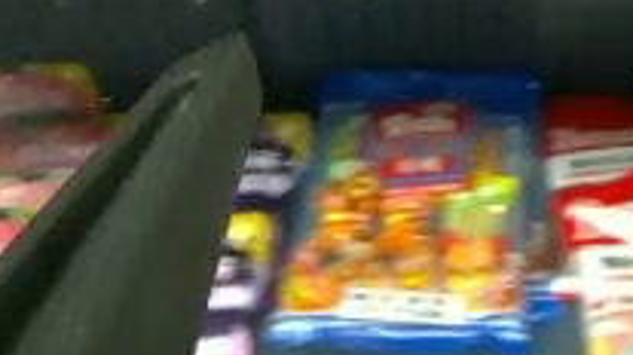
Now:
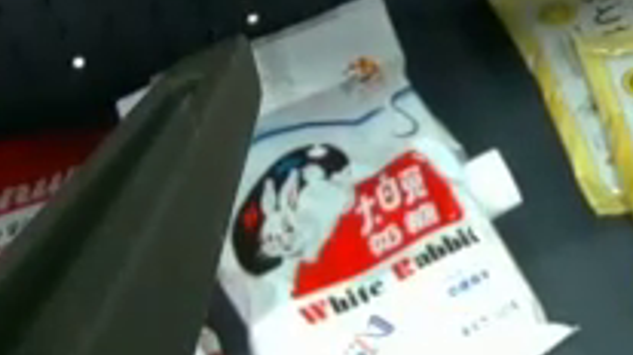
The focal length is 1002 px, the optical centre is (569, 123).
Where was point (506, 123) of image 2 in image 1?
out of view
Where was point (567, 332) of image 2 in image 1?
out of view
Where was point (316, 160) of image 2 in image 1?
out of view
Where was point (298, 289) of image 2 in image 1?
out of view
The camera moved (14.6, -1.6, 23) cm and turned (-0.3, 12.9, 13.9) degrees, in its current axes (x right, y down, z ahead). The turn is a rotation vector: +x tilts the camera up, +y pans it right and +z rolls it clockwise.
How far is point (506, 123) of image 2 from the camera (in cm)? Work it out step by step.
Match in image 1: out of view, so can't triangulate
Depth by eye ≈ 56.6 cm
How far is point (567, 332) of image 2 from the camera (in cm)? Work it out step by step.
Match in image 1: out of view, so can't triangulate
Depth by eye ≈ 46.9 cm
